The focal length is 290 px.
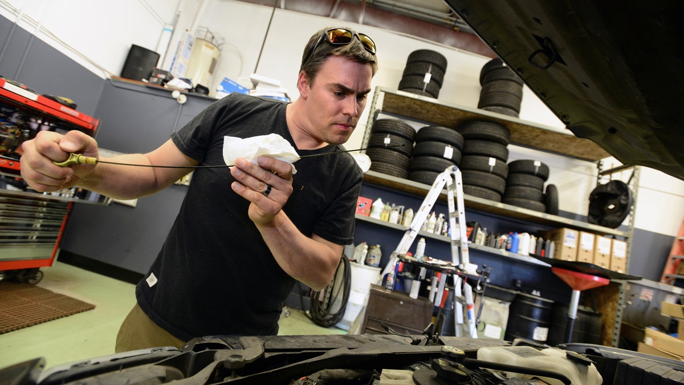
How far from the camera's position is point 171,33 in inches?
160

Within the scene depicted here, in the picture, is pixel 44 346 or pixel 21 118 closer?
pixel 44 346

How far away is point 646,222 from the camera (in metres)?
3.78

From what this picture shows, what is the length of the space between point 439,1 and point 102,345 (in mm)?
5064

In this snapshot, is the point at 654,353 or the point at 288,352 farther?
the point at 654,353

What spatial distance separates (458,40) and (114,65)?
4.60 meters

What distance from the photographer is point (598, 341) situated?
10.1ft

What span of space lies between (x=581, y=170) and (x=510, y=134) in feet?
3.89

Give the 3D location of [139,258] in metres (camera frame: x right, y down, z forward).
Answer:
(-2.20, 0.72, 3.20)

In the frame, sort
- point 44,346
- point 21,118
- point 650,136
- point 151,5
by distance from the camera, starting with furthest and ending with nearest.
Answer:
point 151,5
point 21,118
point 44,346
point 650,136

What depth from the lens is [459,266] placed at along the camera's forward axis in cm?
264

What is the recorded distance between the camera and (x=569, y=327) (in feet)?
8.77

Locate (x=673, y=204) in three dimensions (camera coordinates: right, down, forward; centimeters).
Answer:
(427, 15, 380)

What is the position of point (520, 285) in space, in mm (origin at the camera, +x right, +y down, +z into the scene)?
(2116, 1100, 3492)

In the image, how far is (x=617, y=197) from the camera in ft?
10.9

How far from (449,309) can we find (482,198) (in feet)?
4.05

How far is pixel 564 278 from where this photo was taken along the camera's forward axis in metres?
2.80

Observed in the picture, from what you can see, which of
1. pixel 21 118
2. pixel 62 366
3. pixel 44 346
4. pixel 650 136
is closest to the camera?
pixel 62 366

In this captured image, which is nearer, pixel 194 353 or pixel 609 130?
pixel 194 353

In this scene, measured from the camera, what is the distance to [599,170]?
3824 mm

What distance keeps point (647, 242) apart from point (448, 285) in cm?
279

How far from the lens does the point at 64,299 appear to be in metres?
2.46

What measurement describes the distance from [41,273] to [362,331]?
2989 mm
